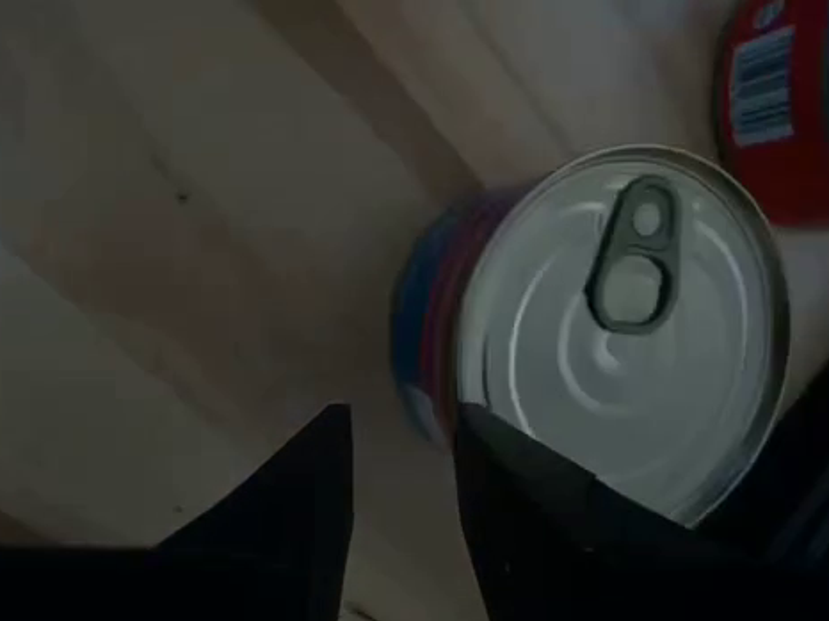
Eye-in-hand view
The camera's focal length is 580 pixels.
If I draw an arrow from the gripper to the barcode located at (762, 89), does it point left or right?
right
Pushing it toward the image centre, which direction does the barcode located at (762, 89) go: left or right?
left
If I flick the silver-topped pull-tab tin located at (628, 321) sideways toward whichever left-or-right border of the image is farthest, does it go left or right?
left
